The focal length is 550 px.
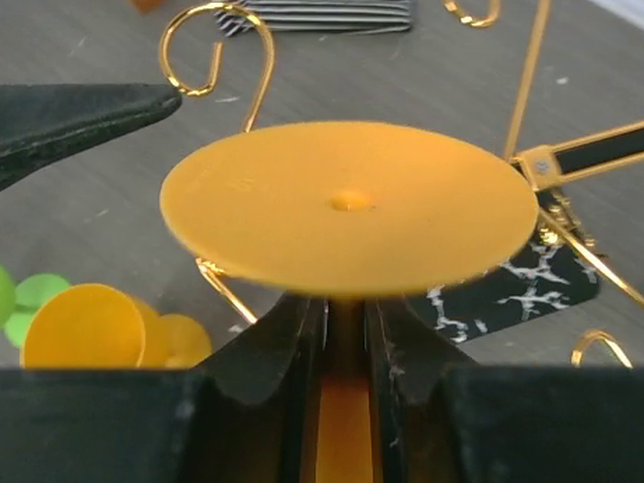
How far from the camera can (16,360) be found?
0.548 m

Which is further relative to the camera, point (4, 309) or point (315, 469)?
point (4, 309)

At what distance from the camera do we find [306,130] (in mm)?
138

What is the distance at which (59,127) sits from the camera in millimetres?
153

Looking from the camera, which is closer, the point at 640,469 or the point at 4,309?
the point at 640,469

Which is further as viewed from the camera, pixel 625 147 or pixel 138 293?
pixel 138 293

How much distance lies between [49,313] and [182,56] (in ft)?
1.091

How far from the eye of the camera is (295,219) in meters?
0.104

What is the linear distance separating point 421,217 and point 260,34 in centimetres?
54.8

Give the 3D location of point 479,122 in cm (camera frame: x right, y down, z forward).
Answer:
(16.4, -12.4, 55.6)

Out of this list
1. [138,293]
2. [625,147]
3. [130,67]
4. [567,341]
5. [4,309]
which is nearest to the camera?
[625,147]

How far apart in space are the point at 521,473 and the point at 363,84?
1.888 feet

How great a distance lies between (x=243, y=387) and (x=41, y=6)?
27.78 inches

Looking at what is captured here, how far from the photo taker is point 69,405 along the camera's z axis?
34mm

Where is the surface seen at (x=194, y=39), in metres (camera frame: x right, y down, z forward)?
(-0.141, -0.224, 0.605)

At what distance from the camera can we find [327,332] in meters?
0.119

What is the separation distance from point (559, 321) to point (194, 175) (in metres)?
0.471

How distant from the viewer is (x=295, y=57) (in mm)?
590

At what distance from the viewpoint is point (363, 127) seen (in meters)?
0.142

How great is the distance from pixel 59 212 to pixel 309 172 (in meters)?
0.528

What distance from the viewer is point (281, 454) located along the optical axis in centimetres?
6.4

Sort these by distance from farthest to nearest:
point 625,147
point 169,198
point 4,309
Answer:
point 4,309
point 625,147
point 169,198

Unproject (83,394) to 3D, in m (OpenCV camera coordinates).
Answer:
(-0.015, 0.009, 0.035)
